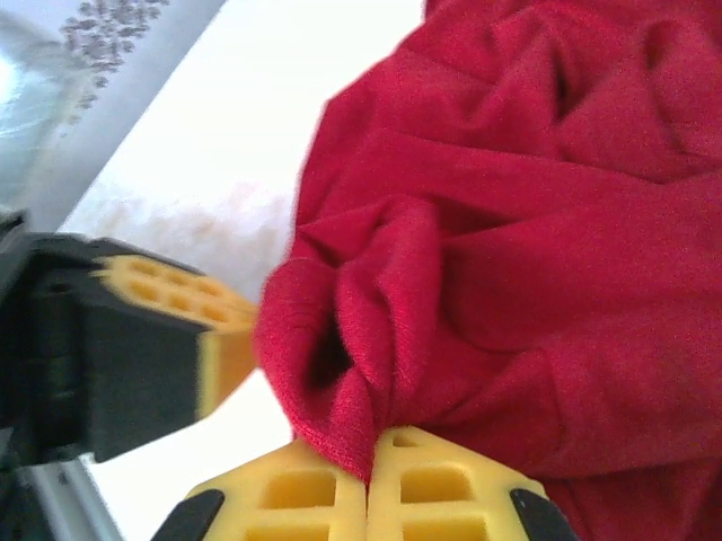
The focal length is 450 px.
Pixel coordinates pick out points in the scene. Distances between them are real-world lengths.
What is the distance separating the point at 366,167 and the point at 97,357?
0.144m

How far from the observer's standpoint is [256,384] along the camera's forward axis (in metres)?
0.269

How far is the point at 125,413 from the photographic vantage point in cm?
14.1

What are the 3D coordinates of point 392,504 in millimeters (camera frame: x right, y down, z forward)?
(4, 32, 61)

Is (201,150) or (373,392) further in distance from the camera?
(201,150)

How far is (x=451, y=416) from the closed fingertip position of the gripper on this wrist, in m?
0.038

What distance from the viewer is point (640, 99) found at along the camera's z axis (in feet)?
0.511

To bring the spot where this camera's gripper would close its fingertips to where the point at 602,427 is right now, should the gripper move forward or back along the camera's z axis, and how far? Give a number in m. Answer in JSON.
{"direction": "forward", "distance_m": 0.029}

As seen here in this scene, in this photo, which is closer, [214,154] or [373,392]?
[373,392]

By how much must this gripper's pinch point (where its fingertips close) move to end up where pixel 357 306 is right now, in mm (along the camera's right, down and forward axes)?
(-2, -29, 3)

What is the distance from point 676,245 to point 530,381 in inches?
2.36

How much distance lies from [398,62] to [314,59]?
19.1 centimetres

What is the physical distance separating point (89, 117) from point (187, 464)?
514 mm

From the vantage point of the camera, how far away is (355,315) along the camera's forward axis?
0.094 m

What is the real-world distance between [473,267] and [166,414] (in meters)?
0.115

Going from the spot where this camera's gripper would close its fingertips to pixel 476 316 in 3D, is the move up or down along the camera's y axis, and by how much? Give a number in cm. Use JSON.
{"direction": "up", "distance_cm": 2.1}

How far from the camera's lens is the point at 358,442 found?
72mm

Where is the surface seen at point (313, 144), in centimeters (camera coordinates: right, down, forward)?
(-2.9, -8.0, 27.1)

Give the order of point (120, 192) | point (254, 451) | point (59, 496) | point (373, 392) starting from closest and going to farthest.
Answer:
point (373, 392) → point (254, 451) → point (59, 496) → point (120, 192)

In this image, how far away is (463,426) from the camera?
0.124 metres

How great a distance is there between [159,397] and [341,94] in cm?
20.7

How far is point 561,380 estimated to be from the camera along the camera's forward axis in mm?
127

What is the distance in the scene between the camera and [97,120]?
58.6cm

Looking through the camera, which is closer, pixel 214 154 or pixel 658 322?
pixel 658 322

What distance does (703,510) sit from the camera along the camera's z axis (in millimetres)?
119

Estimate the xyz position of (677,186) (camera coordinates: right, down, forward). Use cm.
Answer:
(10.0, -2.8, 13.8)

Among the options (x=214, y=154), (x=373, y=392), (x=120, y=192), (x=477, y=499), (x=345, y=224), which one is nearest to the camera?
(x=477, y=499)
